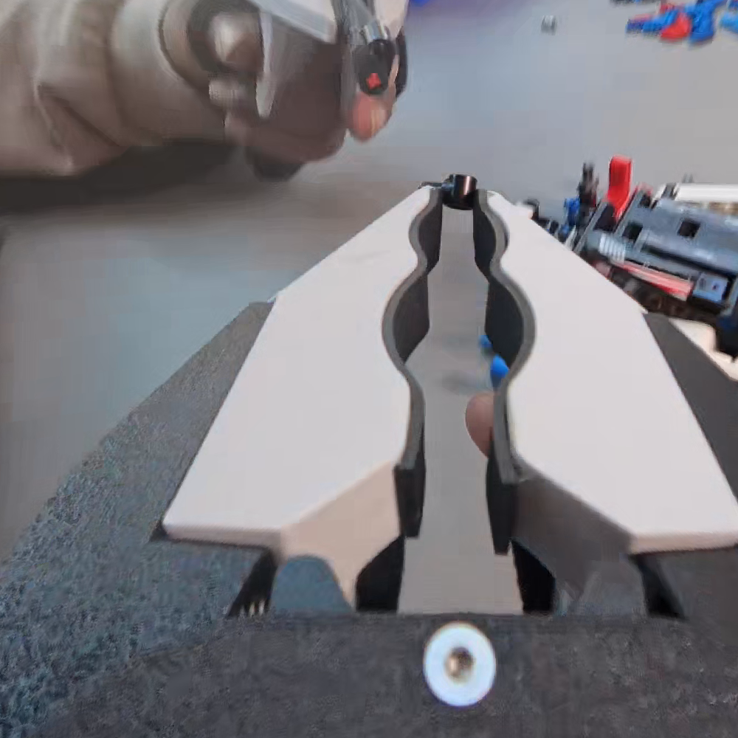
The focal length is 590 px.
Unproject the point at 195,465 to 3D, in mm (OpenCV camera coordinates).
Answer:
(-19, 10, 78)

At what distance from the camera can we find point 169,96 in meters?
0.291

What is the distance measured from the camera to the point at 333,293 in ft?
0.327

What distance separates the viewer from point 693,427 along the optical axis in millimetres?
73

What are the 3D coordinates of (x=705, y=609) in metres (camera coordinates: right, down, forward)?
(0.033, 0.023, 0.058)

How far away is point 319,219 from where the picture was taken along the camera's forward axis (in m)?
0.302

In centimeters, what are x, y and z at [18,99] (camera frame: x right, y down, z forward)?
(-18.1, -14.5, 32.3)

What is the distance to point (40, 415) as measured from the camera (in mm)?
286

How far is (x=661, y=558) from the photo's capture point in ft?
0.206

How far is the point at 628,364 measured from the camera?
0.081m

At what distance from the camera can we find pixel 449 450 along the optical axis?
0.222 metres

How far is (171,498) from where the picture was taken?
75 mm

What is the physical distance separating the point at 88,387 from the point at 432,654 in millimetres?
263
